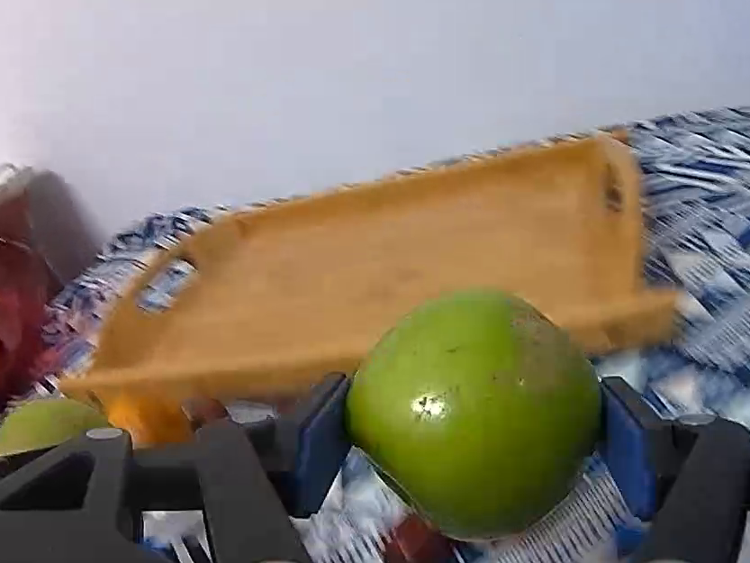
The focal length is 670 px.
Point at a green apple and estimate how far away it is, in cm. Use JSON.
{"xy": [474, 404], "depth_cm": 11.2}
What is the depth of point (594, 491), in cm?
24.1
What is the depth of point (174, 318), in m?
0.46
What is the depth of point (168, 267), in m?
0.50
